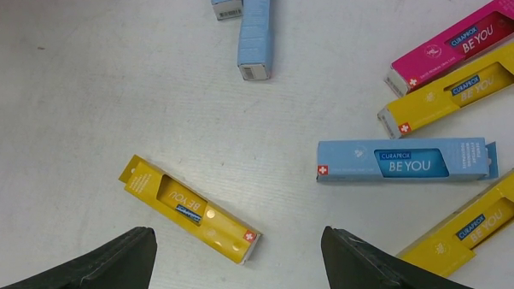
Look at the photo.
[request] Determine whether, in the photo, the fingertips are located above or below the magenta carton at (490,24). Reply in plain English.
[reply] The fingertips appear below the magenta carton at (490,24) in the photo.
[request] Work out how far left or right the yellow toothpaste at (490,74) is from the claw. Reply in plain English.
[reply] To line the gripper up with the yellow toothpaste at (490,74), it needs to move 25.4 centimeters to the right.
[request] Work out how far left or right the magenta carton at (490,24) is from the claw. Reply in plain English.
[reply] To line the gripper up with the magenta carton, it needs to move 26.0 centimeters to the right.
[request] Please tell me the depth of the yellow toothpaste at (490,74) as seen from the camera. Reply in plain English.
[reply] The yellow toothpaste at (490,74) lies at roughly 33.2 centimeters from the camera.
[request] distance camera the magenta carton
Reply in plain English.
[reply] The camera depth at the magenta carton is 34.0 centimeters.
